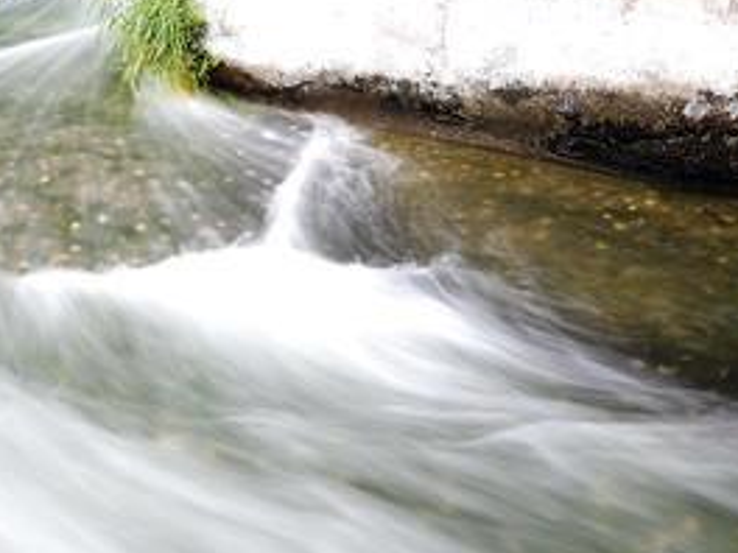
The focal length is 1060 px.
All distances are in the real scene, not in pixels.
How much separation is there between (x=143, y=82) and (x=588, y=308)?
3.04 metres

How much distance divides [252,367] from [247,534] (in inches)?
35.3

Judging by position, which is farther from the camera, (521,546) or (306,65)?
(306,65)

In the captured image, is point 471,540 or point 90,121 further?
point 90,121

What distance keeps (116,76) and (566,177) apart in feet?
9.00

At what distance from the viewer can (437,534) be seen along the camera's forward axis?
3.20 metres

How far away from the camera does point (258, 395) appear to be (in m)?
3.74

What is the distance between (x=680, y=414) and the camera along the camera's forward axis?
374 cm

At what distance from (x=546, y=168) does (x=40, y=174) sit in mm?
2442

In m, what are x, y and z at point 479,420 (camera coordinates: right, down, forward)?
(0.35, 0.47, 3.73)

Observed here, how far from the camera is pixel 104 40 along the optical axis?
6739 millimetres

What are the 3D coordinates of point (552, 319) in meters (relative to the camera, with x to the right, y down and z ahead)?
(0.66, 0.16, 4.23)

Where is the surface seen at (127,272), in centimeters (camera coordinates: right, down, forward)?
(-100, -1, 432)

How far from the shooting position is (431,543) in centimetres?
317

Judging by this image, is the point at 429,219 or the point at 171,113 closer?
the point at 429,219

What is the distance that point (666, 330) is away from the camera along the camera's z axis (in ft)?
13.7

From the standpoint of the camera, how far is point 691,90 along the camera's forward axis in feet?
16.5

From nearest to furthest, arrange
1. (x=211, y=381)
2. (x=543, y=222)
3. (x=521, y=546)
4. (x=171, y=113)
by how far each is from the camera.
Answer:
(x=521, y=546), (x=211, y=381), (x=543, y=222), (x=171, y=113)

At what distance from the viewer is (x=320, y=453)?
3.48 m

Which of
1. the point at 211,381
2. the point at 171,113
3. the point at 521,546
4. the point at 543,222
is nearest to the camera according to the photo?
the point at 521,546

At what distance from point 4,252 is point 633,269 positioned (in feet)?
8.45

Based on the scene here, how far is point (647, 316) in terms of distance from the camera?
4256mm

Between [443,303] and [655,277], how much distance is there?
0.84m
